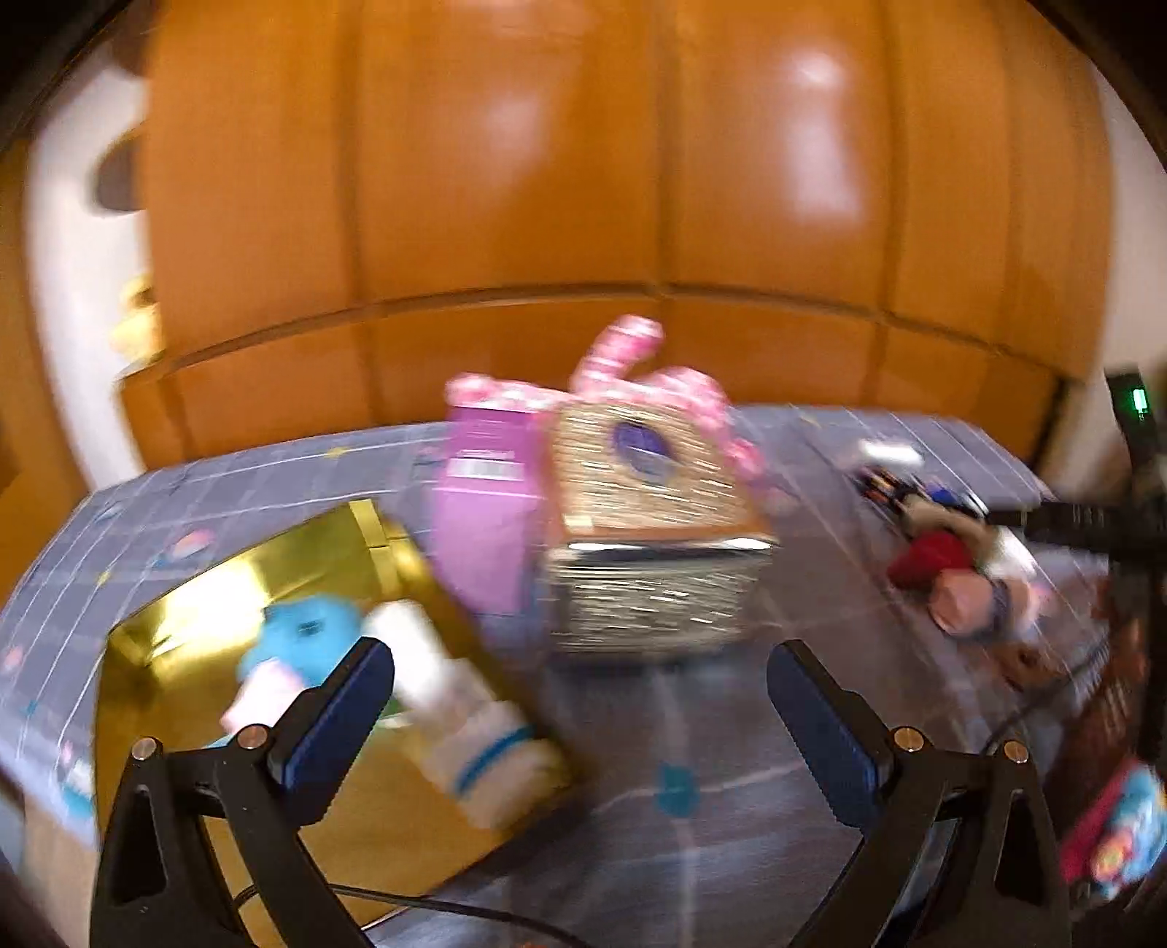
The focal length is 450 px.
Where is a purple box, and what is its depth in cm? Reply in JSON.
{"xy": [488, 495], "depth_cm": 24.4}
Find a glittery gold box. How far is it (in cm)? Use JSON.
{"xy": [658, 545], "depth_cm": 20.5}
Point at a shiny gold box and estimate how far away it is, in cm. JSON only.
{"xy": [391, 830], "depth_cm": 17.2}
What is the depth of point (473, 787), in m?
0.16
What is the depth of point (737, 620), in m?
0.24
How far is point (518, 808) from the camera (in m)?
0.16
